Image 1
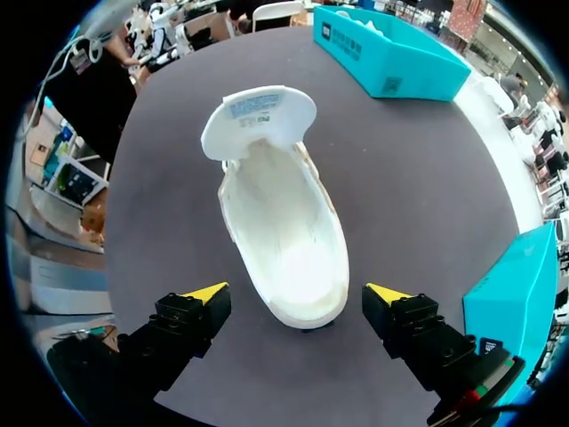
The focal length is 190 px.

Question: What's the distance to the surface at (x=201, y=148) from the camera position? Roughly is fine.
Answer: 0.28 meters

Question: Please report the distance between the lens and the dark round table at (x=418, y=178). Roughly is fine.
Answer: 0.25 meters

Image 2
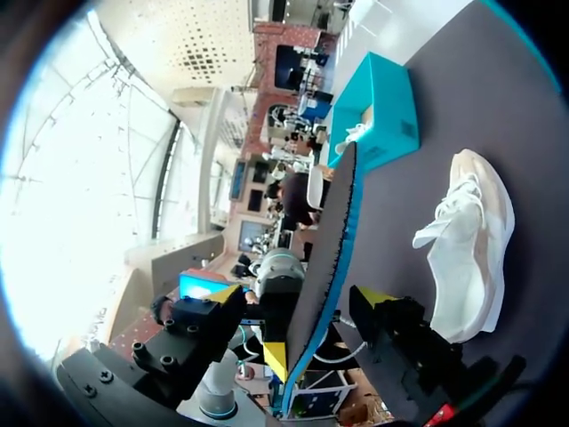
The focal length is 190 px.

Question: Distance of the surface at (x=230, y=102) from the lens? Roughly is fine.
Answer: 5.70 meters

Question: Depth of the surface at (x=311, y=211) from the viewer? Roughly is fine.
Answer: 1.95 meters

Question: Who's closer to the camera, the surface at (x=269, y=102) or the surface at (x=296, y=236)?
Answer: the surface at (x=296, y=236)

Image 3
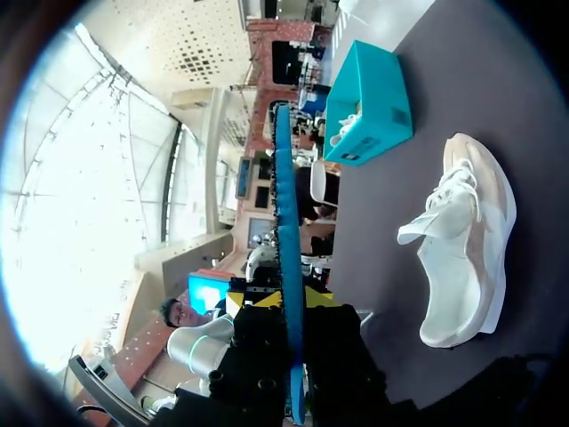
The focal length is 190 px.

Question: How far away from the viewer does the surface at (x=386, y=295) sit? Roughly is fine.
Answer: 0.41 meters

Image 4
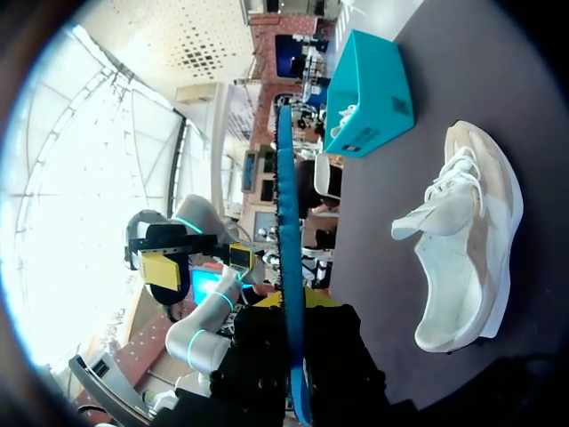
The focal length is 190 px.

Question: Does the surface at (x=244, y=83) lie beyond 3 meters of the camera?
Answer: yep

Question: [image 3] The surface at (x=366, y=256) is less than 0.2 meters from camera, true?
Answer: nope

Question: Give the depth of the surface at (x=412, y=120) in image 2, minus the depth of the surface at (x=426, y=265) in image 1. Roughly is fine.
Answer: 0.14 meters

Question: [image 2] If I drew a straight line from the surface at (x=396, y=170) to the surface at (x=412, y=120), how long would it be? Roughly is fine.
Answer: 0.16 meters

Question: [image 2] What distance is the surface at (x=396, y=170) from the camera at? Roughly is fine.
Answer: 0.47 meters

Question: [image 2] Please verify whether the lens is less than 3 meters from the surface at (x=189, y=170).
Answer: nope

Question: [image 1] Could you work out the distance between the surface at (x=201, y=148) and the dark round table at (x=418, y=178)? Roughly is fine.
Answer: 0.37 meters

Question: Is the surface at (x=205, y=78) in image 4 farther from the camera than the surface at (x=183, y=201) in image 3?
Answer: nope

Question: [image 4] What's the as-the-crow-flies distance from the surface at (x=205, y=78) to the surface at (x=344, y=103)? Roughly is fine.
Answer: 7.25 meters

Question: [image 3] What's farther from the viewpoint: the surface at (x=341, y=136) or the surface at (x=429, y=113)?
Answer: the surface at (x=341, y=136)

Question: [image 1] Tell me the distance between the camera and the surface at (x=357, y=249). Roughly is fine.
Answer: 0.23 meters

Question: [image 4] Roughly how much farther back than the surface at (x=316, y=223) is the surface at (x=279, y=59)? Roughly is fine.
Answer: 1.94 meters

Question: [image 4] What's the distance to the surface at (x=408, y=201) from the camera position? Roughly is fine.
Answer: 0.36 meters

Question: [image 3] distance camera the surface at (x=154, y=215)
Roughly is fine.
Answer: 5.90 meters

